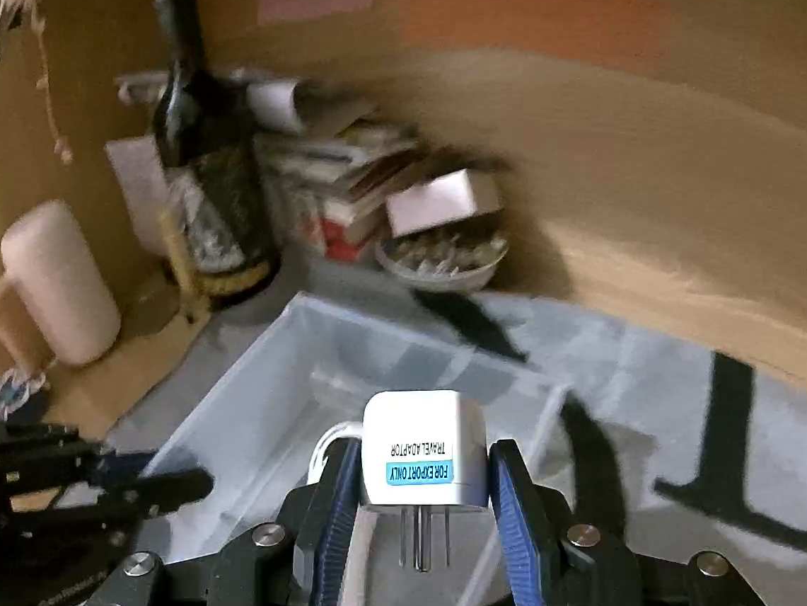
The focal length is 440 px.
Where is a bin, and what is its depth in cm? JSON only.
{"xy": [262, 401], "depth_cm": 24.4}
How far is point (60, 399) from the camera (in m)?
0.308
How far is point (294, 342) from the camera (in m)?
0.257
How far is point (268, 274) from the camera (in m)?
0.334
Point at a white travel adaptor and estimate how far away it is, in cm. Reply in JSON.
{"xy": [421, 444], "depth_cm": 10.5}
